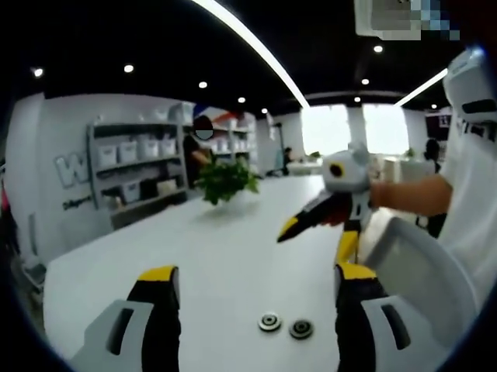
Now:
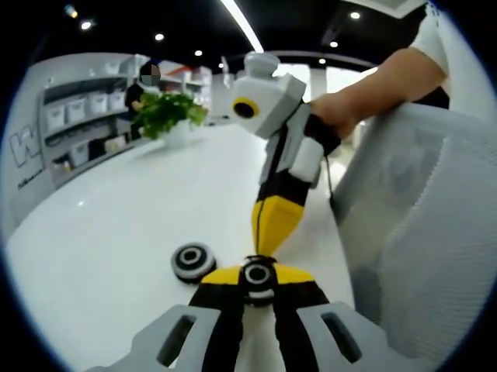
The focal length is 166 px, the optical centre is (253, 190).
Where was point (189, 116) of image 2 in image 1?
[246, 187]
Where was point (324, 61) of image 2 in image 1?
[359, 99]
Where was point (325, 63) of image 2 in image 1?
[360, 101]
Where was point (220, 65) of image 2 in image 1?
[263, 110]
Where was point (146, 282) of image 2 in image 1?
[240, 331]
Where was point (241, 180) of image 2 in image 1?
[294, 264]
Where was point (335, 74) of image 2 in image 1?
[371, 110]
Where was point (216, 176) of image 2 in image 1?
[276, 258]
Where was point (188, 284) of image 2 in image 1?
[265, 331]
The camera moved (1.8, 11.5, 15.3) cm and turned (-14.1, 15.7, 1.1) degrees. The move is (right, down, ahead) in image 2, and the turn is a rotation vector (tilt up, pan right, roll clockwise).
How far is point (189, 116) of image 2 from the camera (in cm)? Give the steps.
Same point in image 1: (246, 187)
Lens distortion: too large to triangulate
Depth ≈ 67.1 cm
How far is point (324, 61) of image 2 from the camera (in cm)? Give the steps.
Same point in image 1: (359, 99)
Lens distortion: too large to triangulate
Depth ≈ 353.7 cm
